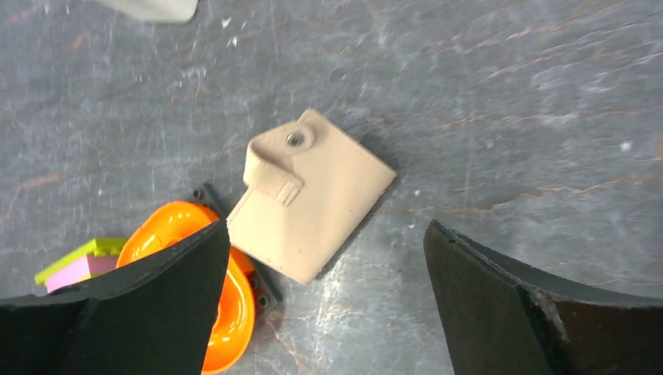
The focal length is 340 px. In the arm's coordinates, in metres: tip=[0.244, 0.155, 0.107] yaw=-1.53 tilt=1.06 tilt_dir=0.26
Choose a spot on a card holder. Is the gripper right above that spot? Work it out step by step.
Card holder: pixel (318, 180)
Where the gripper would land: (381, 229)
Gap right in the picture ≈ -0.033 m
Gap up in the picture ≈ 0.032 m
Picture right, in the arm's axes = (cos(yaw), sin(yaw)) = (cos(-1.53), sin(-1.53)) = (0.041, -0.999)
Picture up, in the arm's axes = (-sin(yaw), cos(yaw)) = (0.999, 0.041)
Move = gap right × picture right + gap up × picture up = -0.033 × (0.041, -0.999) + 0.032 × (0.999, 0.041) = (0.031, 0.034) m
Target = tip + move = (0.244, 0.155) + (0.031, 0.034) = (0.275, 0.189) m
Length of the move = √(0.031² + 0.034²) = 0.046 m
Lined up (within 0.02 m)? 0.046 ≥ 0.02, so no
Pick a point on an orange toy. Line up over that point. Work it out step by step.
Orange toy: pixel (180, 218)
Where the gripper would land: (381, 229)
Gap right in the picture ≈ -0.165 m
Gap up in the picture ≈ 0.011 m
Picture right, in the arm's axes = (cos(yaw), sin(yaw)) = (cos(-1.53), sin(-1.53)) = (0.041, -0.999)
Picture up, in the arm's axes = (-sin(yaw), cos(yaw)) = (0.999, 0.041)
Move = gap right × picture right + gap up × picture up = -0.165 × (0.041, -0.999) + 0.011 × (0.999, 0.041) = (0.004, 0.165) m
Target = tip + move = (0.244, 0.155) + (0.004, 0.165) = (0.248, 0.320) m
Length of the move = √(0.004² + 0.165²) = 0.165 m
Lined up before moving (within 0.02 m)? 0.165 ≥ 0.02, so no
